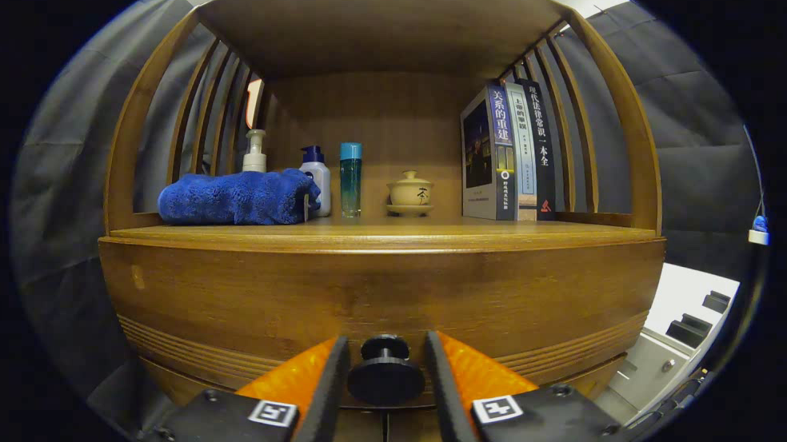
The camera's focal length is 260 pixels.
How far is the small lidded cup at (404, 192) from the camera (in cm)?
47.7
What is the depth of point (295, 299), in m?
0.15
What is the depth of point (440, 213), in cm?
52.7
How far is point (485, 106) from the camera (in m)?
0.35
